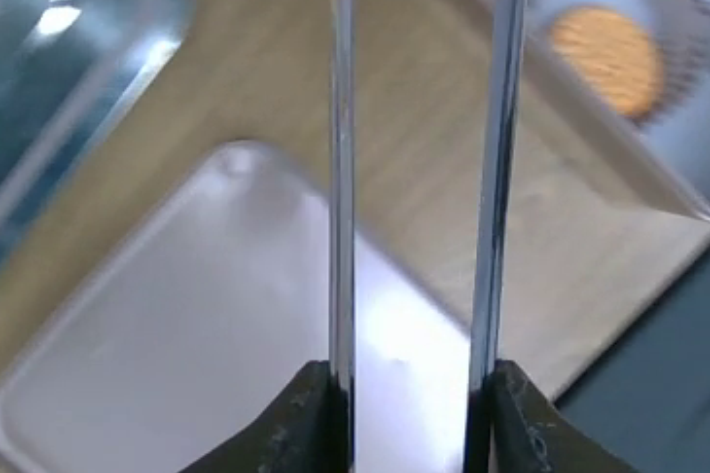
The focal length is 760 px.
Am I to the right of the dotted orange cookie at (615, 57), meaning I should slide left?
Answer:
no
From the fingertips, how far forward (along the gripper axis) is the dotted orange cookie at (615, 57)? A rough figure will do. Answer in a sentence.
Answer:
Only counting the approach direction, the dotted orange cookie at (615, 57) is forward of the fingertip plane by 19 centimeters.
